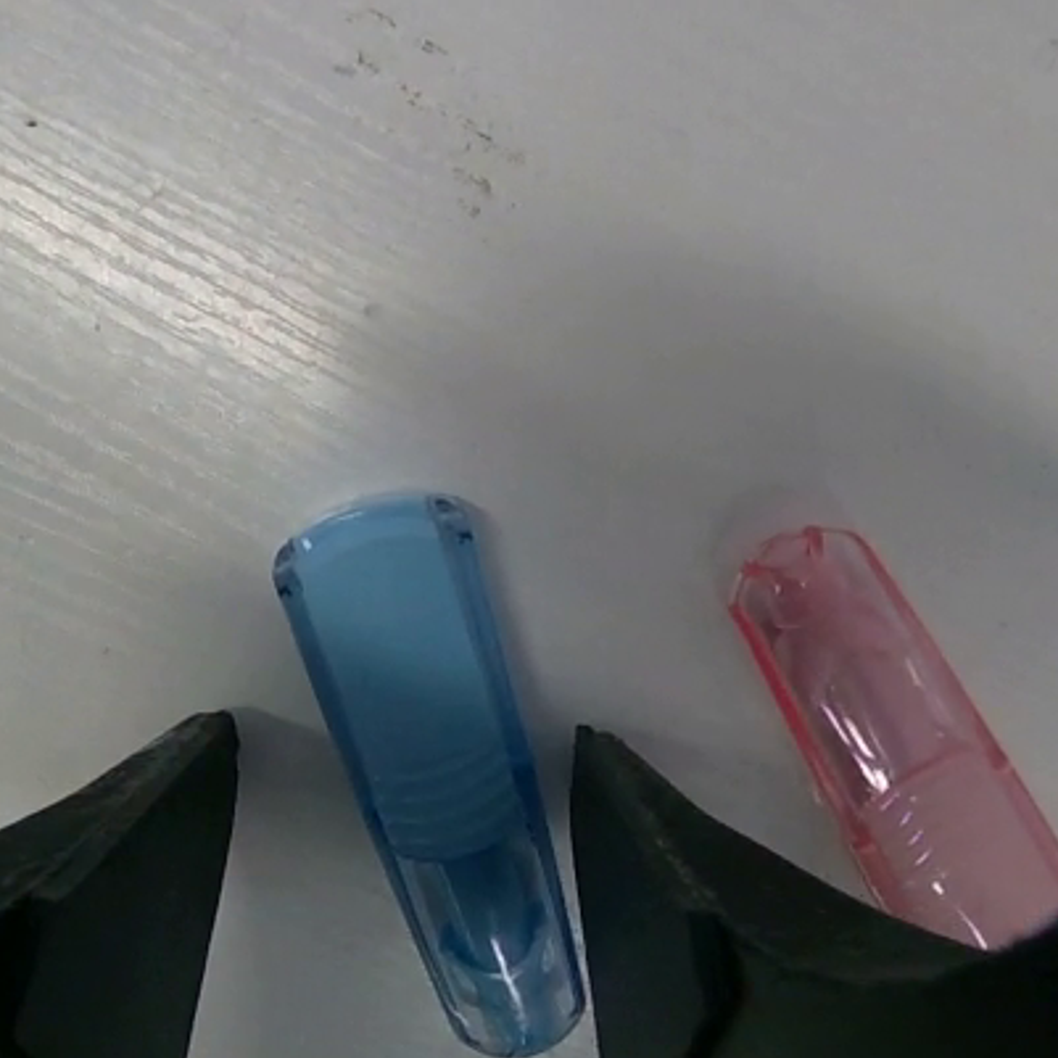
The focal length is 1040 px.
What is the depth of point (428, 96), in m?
0.131
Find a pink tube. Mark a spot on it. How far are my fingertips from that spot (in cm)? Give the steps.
Where the fingertips would meet: at (395, 748), depth ~ 14.9 cm
Pink tube: at (951, 840), depth ~ 14.3 cm
Ahead = object depth - fingertip depth = 14.3 - 14.9 = -0.6 cm
Right of the fingertips ~ 7.7 cm
Down from the fingertips ~ 1.2 cm
Straight-line distance = sqrt(ahead**2 + right**2 + down**2) = sqrt((-0.6)**2 + 7.7**2 + 1.2**2) = 7.8 cm
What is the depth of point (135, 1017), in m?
0.107
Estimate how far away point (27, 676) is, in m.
0.148
